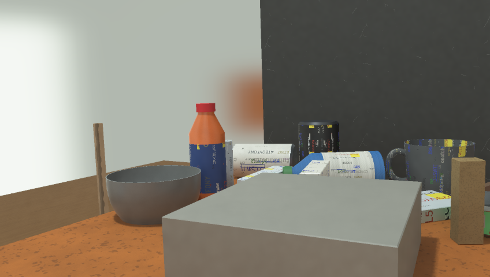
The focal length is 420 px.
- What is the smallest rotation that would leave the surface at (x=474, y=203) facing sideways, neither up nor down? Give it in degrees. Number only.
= 0
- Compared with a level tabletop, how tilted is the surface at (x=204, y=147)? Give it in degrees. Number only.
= 90
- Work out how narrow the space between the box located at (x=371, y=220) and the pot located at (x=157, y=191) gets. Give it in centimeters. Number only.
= 9.2
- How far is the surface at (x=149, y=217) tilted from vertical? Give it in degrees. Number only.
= 28
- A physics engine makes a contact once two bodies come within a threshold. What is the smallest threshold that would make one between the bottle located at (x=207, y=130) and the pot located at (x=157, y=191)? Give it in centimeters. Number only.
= 1.2
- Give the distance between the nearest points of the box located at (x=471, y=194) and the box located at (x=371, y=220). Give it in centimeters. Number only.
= 3.4
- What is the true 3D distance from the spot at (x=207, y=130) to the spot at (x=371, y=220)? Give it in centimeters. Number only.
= 35.5
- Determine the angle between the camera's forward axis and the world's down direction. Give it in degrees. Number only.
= 84
